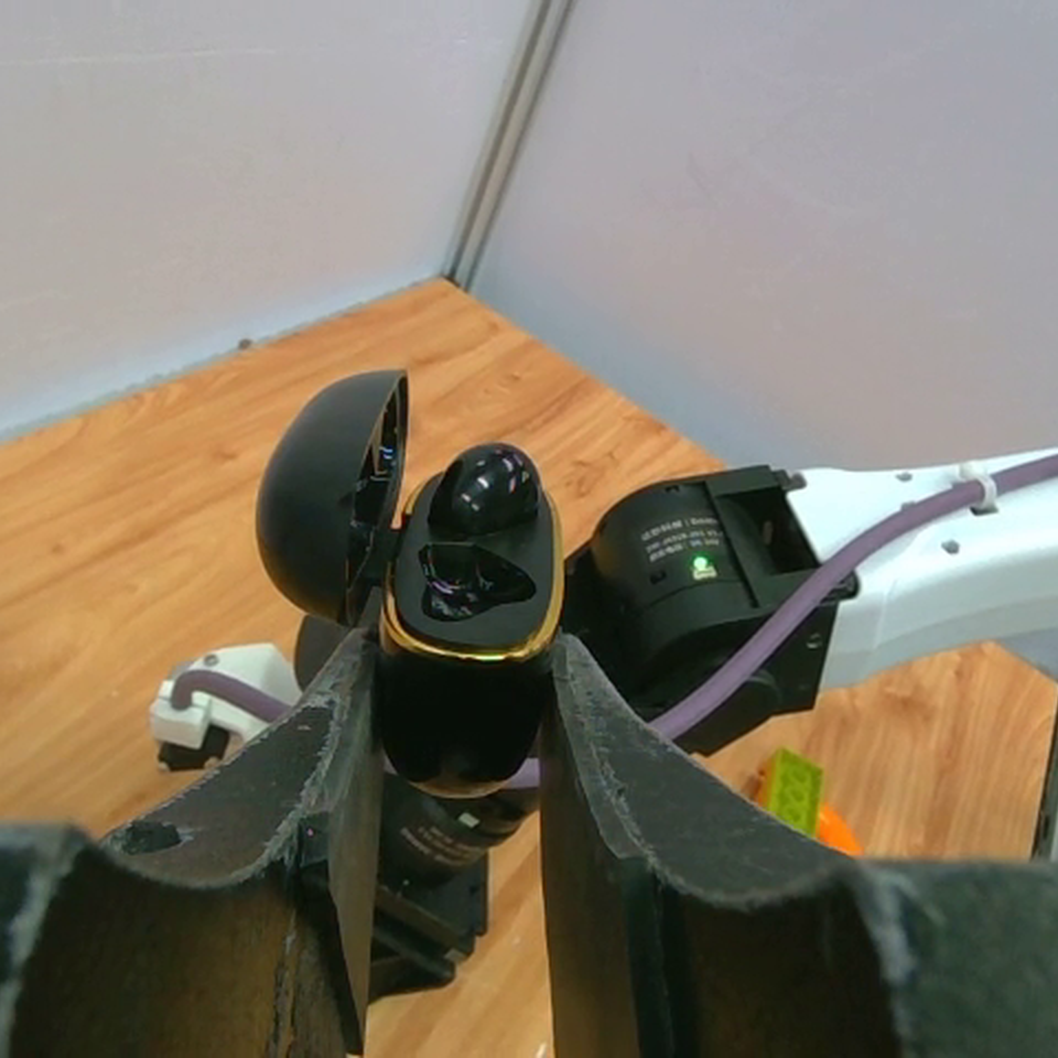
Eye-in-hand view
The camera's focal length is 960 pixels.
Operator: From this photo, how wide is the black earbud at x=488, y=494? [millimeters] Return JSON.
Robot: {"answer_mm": 14}
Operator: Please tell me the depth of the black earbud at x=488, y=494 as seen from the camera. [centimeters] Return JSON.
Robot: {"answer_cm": 11.7}
